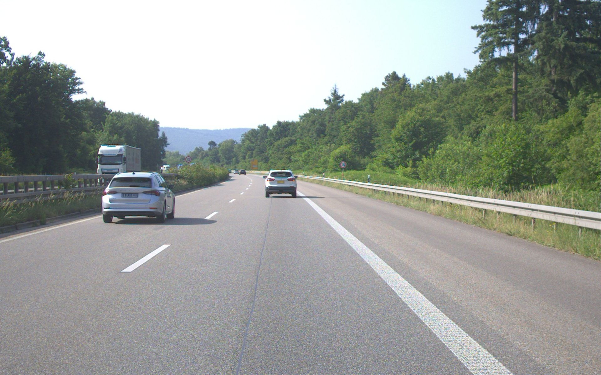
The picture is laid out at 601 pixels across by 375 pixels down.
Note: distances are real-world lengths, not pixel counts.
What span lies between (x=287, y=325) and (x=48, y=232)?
1648 cm

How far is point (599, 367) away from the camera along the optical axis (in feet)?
28.1

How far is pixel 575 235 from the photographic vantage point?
67.0 ft

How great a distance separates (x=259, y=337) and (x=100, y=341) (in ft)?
4.75

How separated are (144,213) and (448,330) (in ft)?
61.8

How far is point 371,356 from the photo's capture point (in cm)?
906

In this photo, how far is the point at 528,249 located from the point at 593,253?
2324 mm

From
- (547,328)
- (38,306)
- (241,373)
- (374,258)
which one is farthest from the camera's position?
(374,258)

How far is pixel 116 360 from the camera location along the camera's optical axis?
8.79 m

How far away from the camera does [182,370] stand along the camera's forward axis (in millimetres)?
8268

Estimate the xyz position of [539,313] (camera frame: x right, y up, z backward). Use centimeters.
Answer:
(264, -142, -1174)

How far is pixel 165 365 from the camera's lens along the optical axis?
8551 mm

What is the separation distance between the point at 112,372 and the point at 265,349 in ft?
5.16

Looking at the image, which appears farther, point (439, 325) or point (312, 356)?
point (439, 325)

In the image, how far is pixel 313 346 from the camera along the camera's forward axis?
949 cm

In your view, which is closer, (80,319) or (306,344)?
(306,344)

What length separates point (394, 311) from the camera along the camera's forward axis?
1196 centimetres

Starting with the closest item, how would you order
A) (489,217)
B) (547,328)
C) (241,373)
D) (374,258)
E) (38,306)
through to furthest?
(241,373)
(547,328)
(38,306)
(374,258)
(489,217)

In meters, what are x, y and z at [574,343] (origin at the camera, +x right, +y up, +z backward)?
(2.52, -1.45, -9.79)

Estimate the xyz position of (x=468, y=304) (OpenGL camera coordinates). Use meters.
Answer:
(1.99, -1.41, -12.54)

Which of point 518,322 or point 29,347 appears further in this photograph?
point 518,322

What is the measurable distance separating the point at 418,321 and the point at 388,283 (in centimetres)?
370

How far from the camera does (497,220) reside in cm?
2929
